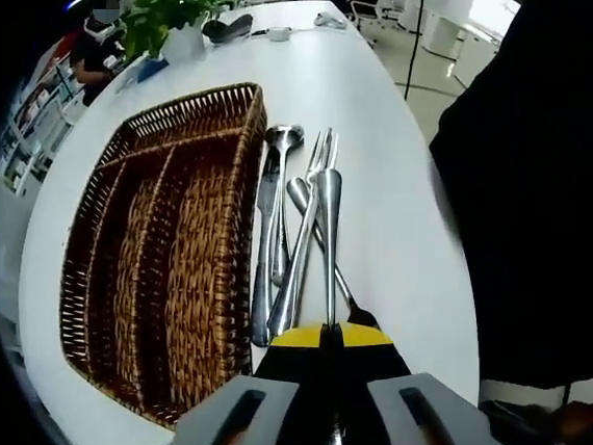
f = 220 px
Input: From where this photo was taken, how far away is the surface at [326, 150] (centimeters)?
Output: about 23.4 cm
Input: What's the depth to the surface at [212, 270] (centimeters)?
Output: about 18.0 cm
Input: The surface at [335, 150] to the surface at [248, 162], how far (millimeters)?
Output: about 101 mm
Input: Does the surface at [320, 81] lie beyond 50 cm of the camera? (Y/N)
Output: N
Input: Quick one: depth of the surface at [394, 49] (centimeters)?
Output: about 192.5 cm
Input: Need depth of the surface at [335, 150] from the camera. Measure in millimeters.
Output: about 234 mm
